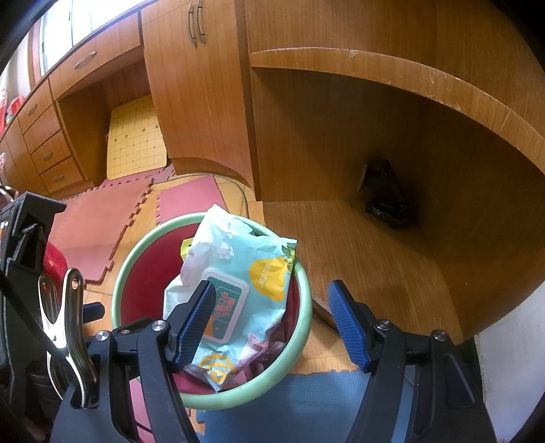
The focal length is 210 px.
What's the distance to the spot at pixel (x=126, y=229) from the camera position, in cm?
65.9

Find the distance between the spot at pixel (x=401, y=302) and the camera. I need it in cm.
32.0

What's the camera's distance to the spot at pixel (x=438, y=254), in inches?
13.6

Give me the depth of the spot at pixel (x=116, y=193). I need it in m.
0.812

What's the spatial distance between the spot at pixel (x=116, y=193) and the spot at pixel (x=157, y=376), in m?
1.088

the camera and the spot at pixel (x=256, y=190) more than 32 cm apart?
yep

